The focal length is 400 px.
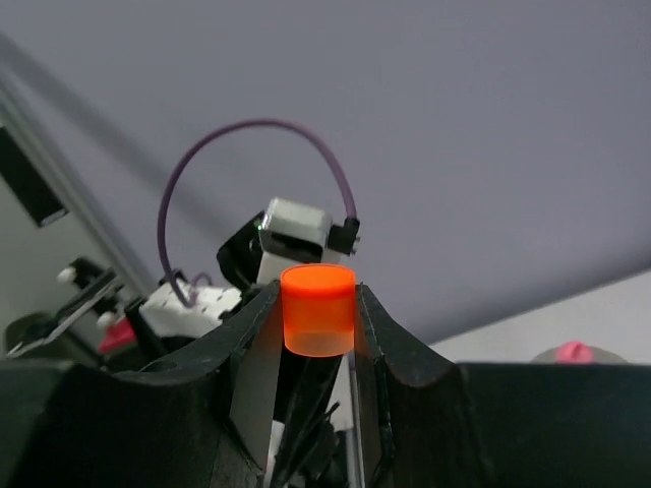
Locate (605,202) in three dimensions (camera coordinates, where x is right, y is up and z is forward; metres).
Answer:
(0.527, 0.075, 0.767)

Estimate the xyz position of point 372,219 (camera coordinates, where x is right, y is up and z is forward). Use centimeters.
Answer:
(7.3, 4.2, 76.3)

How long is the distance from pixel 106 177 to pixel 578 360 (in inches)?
31.32

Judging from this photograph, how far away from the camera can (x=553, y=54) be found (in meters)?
0.66

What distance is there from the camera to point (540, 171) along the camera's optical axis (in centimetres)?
73.7

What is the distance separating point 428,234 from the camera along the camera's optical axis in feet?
2.56

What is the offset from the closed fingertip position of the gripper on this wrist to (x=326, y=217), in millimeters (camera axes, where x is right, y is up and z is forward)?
(1, 34, 105)

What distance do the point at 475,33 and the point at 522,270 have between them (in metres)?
0.47

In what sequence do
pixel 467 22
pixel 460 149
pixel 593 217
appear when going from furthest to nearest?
1. pixel 593 217
2. pixel 460 149
3. pixel 467 22

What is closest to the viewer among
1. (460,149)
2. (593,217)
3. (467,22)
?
(467,22)

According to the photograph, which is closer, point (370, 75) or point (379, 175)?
point (370, 75)

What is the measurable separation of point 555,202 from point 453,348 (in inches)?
13.70

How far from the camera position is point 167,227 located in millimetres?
756

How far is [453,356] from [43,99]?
865 millimetres

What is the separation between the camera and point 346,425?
747 millimetres

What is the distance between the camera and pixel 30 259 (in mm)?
2297

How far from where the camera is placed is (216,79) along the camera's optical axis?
2.130ft

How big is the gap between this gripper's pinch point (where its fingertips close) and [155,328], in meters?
0.47

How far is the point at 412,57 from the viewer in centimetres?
64.5

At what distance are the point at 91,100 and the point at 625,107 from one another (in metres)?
0.92

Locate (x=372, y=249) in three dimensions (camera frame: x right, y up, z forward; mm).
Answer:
(76, -17, 790)

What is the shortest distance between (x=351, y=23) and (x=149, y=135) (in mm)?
386

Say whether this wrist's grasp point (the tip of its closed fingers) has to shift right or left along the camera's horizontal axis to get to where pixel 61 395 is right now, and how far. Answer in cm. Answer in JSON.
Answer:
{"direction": "left", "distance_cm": 1.7}

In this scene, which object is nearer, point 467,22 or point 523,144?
point 467,22

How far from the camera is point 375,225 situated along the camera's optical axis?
76.9 cm

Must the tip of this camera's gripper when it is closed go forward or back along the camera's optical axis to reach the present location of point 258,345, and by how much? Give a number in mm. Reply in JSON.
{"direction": "back", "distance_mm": 52}
